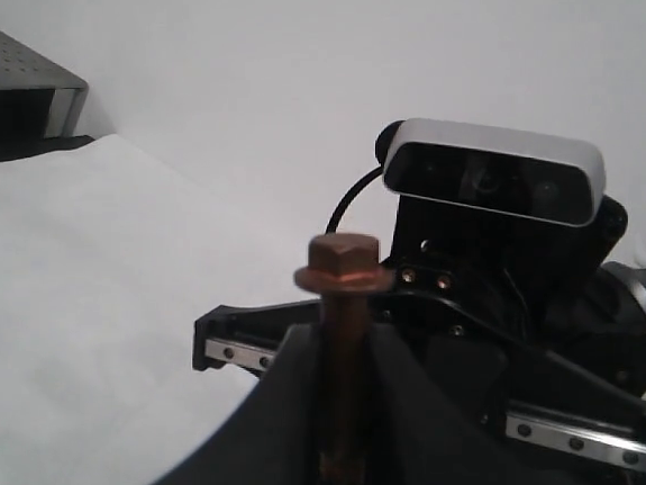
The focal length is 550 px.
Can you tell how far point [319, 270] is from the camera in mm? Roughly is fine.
Around 106 millimetres.
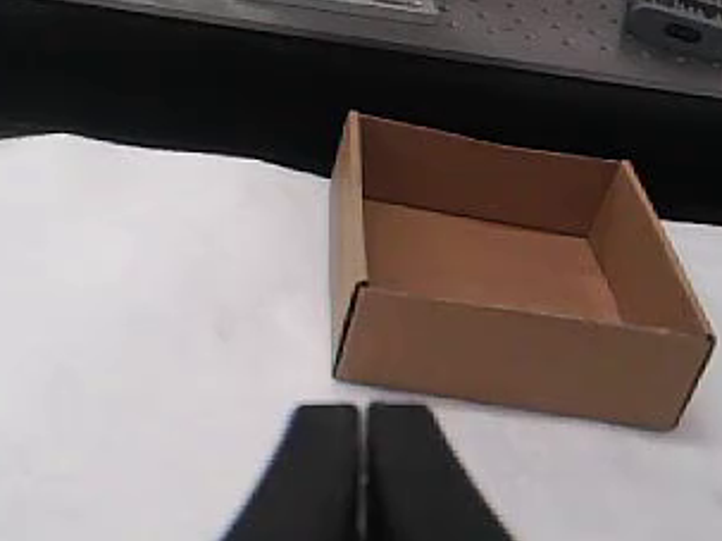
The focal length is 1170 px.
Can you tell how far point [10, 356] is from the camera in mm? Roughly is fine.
Around 458 millimetres.
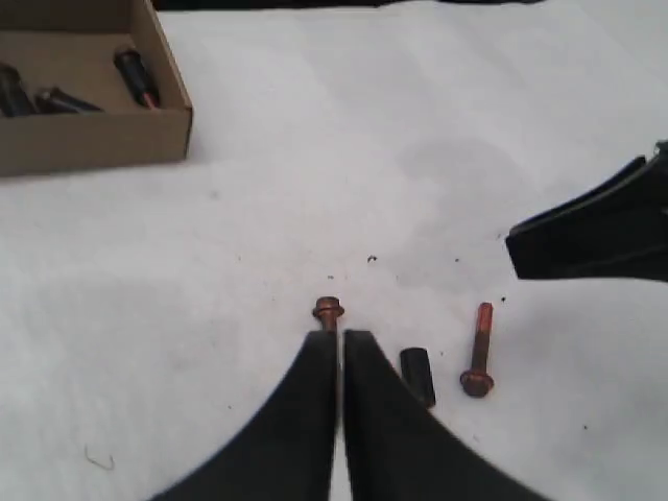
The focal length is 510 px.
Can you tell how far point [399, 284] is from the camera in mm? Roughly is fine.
Around 364 millimetres.
